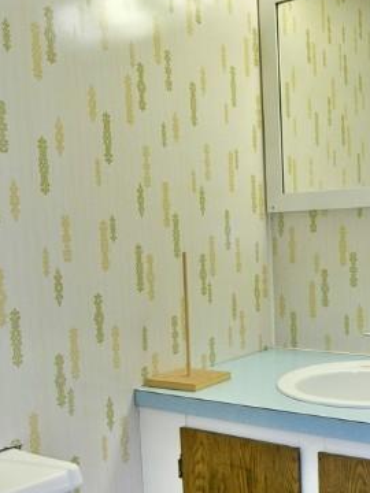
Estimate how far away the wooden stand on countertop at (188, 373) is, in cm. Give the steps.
Endpoints: (186, 254), (146, 387)
Actual size ~ 38.2 cm
Size in the image = sqrt((186 - 146)**2 + (387 - 254)**2) = 139 px
Focal length ~ 710 px
Depth = focal length * actual size / size in the image = 710 * 38.2 / 139 = 195.1 cm
